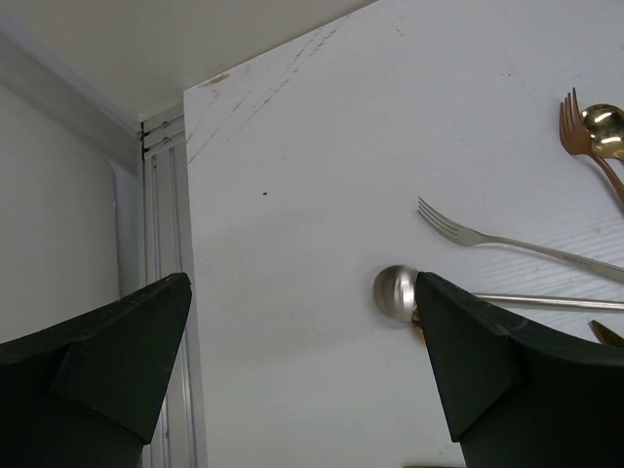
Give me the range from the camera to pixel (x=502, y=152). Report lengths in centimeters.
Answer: 34.8 cm.
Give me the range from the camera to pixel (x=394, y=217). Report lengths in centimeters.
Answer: 36.0 cm.
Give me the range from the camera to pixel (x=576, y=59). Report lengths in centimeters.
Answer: 35.6 cm.
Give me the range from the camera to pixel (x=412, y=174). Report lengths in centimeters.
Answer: 37.0 cm.
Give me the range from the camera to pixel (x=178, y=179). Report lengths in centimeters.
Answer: 49.5 cm.
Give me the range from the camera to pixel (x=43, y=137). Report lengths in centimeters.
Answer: 48.8 cm.
